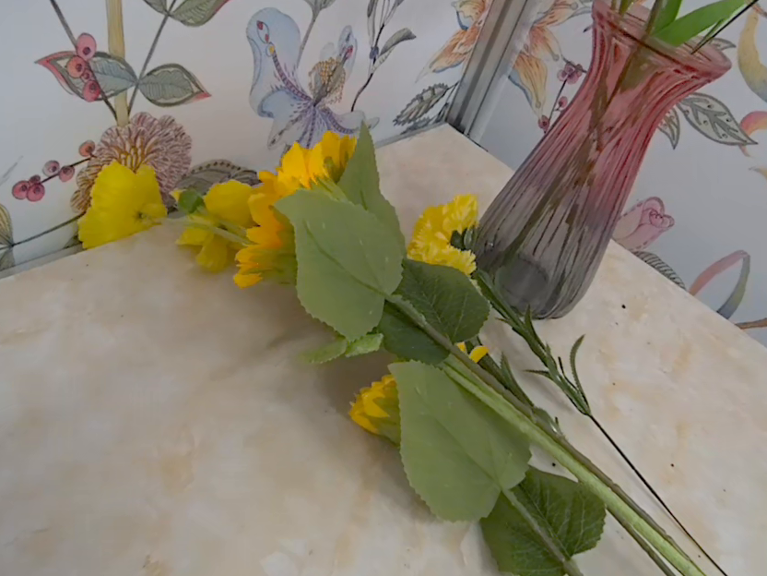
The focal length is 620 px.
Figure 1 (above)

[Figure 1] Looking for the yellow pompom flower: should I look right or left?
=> Left.
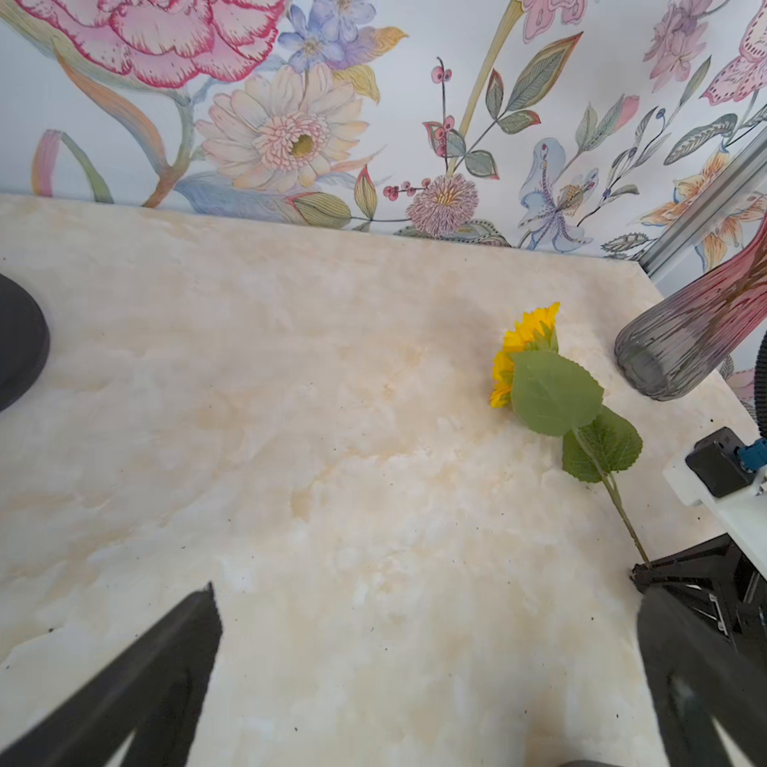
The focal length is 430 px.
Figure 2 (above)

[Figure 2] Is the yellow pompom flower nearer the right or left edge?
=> Right.
